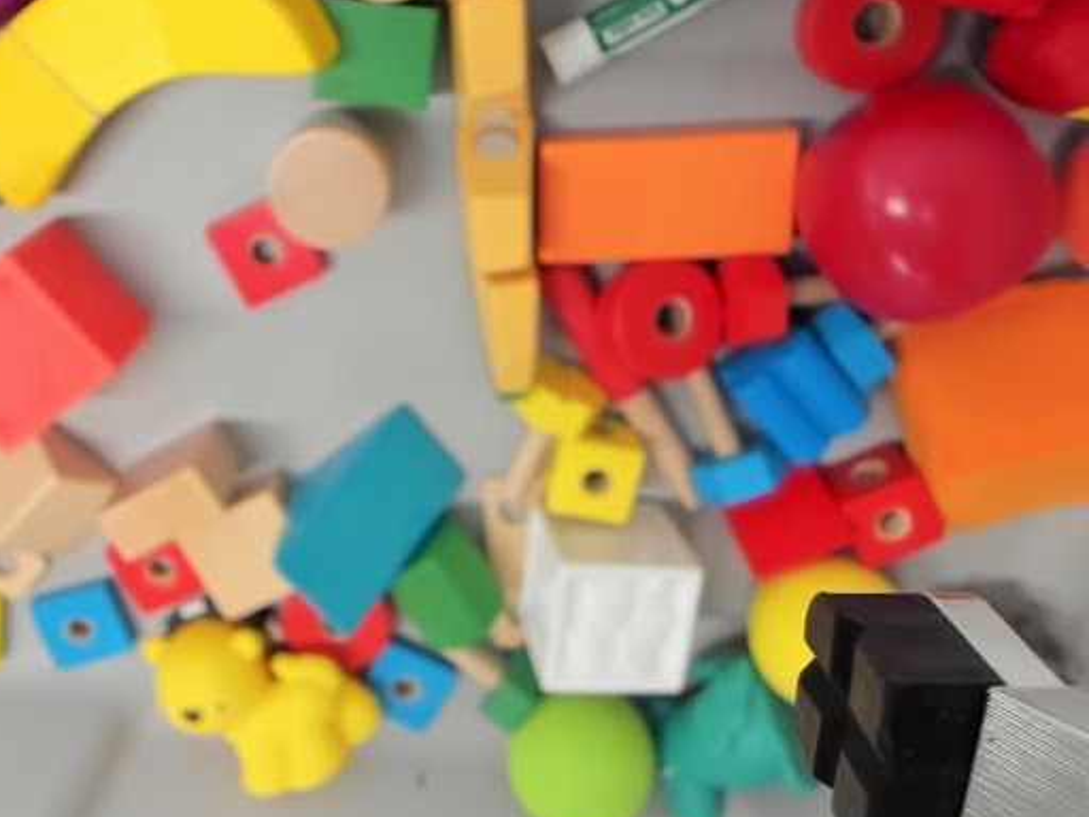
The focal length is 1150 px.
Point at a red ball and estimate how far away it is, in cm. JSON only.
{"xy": [926, 196], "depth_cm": 34.3}
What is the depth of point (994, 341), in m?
0.413
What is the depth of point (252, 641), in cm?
45.1
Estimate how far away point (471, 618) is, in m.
0.428
